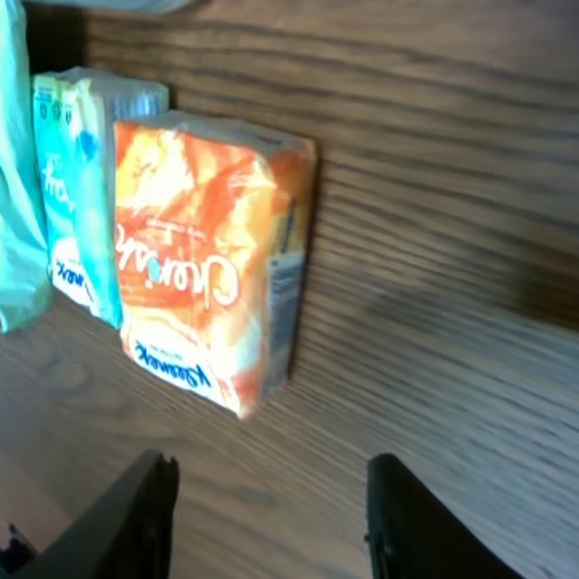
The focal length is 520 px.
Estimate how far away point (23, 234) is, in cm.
18.1
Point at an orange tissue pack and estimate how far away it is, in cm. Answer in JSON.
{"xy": [214, 174], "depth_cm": 12.5}
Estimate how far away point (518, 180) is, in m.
0.10
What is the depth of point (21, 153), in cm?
16.7
